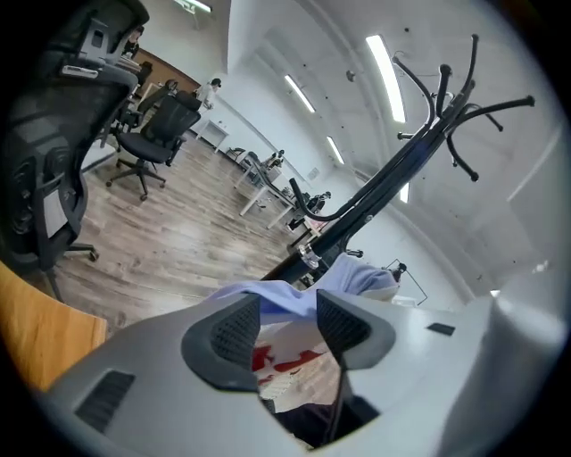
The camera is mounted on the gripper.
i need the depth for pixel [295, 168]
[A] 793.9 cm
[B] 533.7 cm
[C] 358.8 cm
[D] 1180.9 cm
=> [B]
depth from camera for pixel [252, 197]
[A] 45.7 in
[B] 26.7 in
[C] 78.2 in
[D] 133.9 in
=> [D]
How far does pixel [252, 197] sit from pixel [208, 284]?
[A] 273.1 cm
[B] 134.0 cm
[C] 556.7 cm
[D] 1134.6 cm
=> [A]
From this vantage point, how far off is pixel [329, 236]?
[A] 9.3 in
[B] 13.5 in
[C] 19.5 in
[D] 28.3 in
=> [A]
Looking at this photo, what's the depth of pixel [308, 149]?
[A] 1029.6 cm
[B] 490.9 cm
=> [B]
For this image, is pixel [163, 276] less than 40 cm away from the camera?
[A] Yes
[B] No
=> [B]
